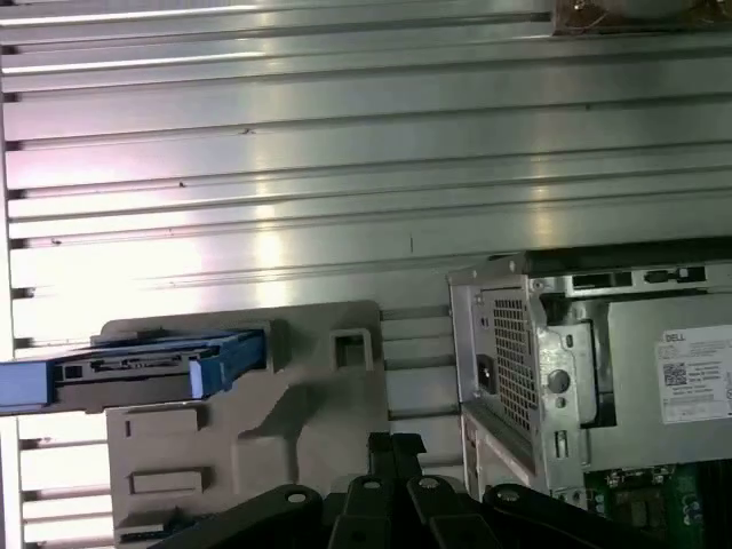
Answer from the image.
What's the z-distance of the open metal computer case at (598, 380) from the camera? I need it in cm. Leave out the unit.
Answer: 19.9
